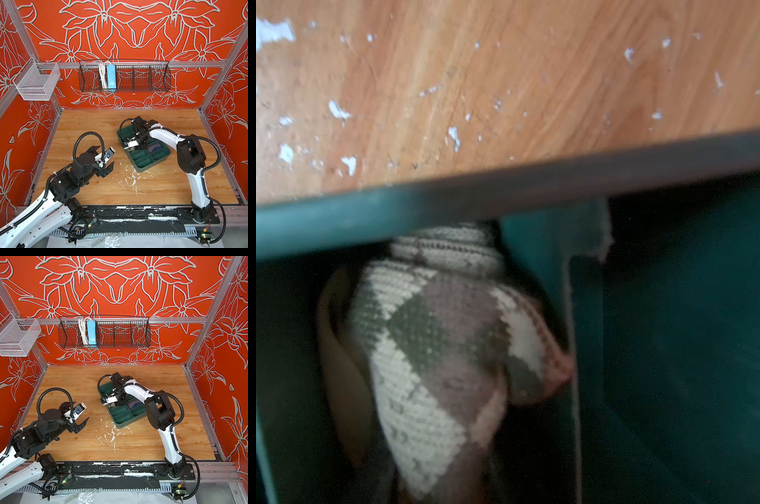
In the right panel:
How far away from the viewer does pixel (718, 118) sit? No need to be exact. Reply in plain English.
Along the camera's viewing axis, pixel (718, 118) is 16 centimeters out.

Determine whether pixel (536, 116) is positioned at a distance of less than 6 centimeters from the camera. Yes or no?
no

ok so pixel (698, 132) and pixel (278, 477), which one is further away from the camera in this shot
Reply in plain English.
From the camera's viewpoint, the farther of pixel (698, 132) and pixel (278, 477) is pixel (698, 132).

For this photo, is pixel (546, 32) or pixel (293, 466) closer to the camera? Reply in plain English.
Between pixel (546, 32) and pixel (293, 466), the one closer to the camera is pixel (293, 466).

